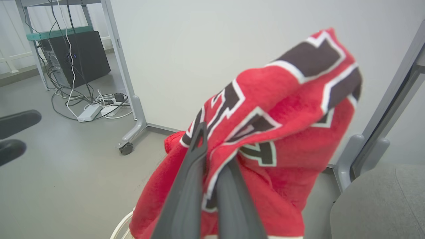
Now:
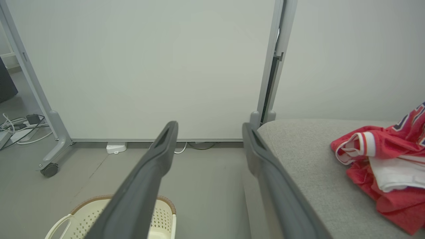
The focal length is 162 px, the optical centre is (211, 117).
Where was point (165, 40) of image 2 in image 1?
[259, 32]
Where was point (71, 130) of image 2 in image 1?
[147, 115]
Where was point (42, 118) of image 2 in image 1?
[125, 97]
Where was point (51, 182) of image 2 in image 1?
[126, 160]
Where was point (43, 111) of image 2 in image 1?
[127, 93]
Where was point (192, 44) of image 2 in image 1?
[293, 38]
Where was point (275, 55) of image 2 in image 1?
[416, 63]
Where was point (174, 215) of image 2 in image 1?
out of view
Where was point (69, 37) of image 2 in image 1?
[158, 25]
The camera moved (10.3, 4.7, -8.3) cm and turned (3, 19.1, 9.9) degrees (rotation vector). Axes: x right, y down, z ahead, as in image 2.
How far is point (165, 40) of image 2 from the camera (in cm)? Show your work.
Match in image 1: (259, 32)
Lens distortion: small
Without the rotation = (259, 32) rotated by (-3, -19.1, -9.9) degrees = (190, 43)
Shift in x = 190 - 165 = 25 px
Pixels from centre = 190 - 211 = -21 px
Depth = (focal length * move right - pixels from centre * move ahead) / shift = (162 * 10.3 - (-21) * (-8.3)) / 25 = (1668.6 - 174.3) / 25 = 1494.3 / 25 = 59.8 cm
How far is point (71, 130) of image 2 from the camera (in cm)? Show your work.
Match in image 1: (147, 115)
Lens distortion: too large to triangulate
Depth by eye ≈ 77.6 cm
